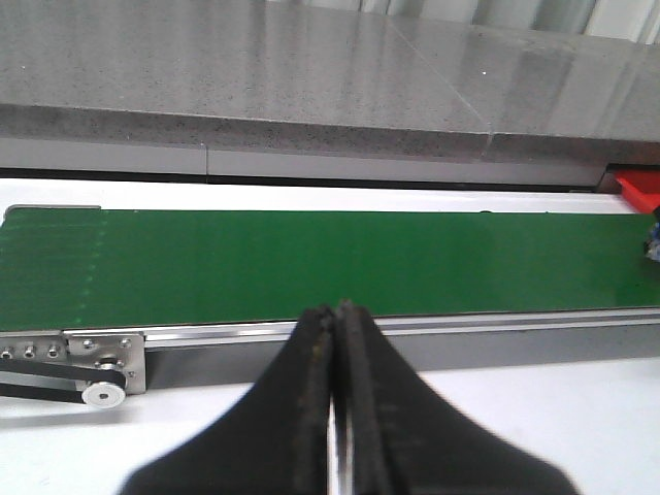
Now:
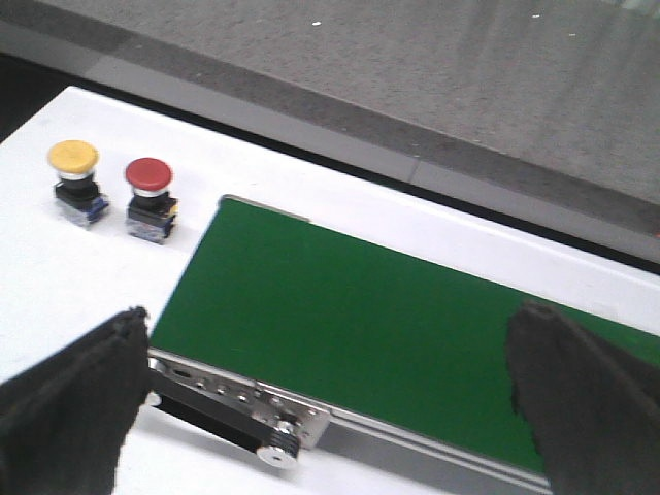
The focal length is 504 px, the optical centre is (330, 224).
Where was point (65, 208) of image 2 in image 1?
out of view
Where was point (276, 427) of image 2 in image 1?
[95, 368]
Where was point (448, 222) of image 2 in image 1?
[250, 195]
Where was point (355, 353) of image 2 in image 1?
[159, 288]
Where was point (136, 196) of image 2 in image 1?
out of view
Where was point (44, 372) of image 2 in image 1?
on the gripper
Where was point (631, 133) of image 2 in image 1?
[376, 92]
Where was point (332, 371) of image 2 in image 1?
[138, 306]
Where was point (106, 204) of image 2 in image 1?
out of view
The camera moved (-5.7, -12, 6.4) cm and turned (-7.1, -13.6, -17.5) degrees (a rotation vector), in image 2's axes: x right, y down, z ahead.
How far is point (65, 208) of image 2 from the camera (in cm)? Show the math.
In image 1: out of view, so can't triangulate
Depth ≈ 46.0 cm
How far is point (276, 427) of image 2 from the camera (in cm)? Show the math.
In image 1: (95, 368)
Lens distortion: small
Corrected for the turn = (95, 368) rotated by (7.1, 13.6, 17.5) degrees = (210, 242)
Disparity in y = 242 - 427 = -185 px
Pixels from centre = 242 - 224 = 18 px
Depth = (focal length · move down - pixels from centre · move ahead) / disparity = (504 · (-12) - 18 · 6.4) / (-185) = (-6048 - 115.2) / (-185) = -6163.2 / (-185) = 33.3 cm
